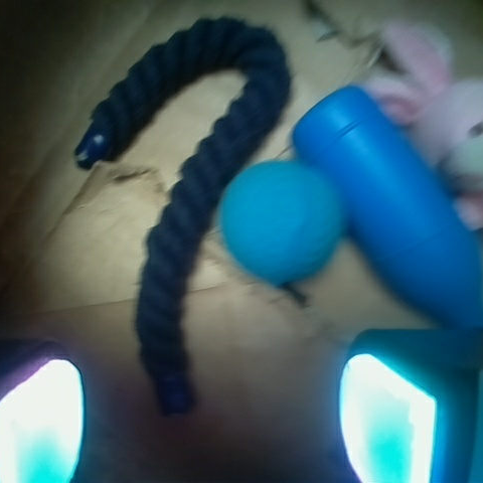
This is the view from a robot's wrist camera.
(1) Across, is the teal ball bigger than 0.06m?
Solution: No.
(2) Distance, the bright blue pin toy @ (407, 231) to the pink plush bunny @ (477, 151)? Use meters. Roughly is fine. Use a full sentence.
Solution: Going straight from the bright blue pin toy to the pink plush bunny covers 0.03m.
